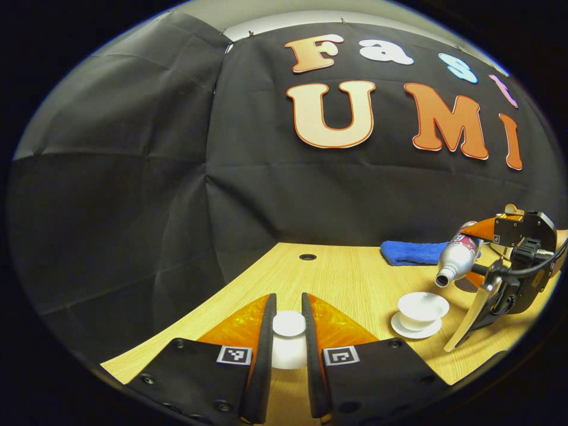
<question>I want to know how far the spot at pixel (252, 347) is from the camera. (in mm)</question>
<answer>Maybe 69 millimetres.</answer>
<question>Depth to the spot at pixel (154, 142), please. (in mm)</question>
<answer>395 millimetres, roughly.</answer>
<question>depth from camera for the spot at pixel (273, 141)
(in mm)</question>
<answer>Close to 651 millimetres.</answer>
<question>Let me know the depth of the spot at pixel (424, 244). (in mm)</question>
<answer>531 millimetres or so.</answer>
